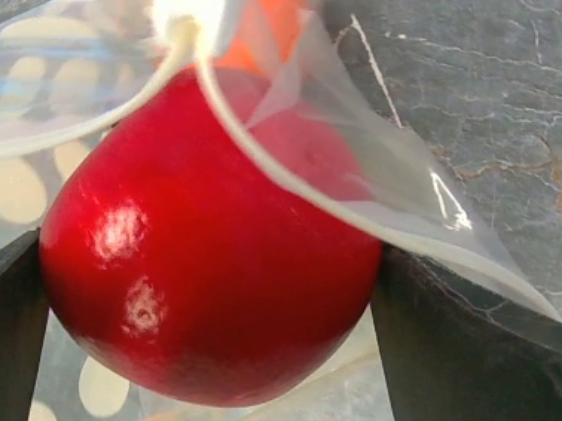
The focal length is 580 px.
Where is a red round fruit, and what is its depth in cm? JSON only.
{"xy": [196, 275], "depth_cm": 11.0}
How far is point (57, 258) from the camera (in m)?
0.122
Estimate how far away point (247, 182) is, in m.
0.115
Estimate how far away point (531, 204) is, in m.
0.243
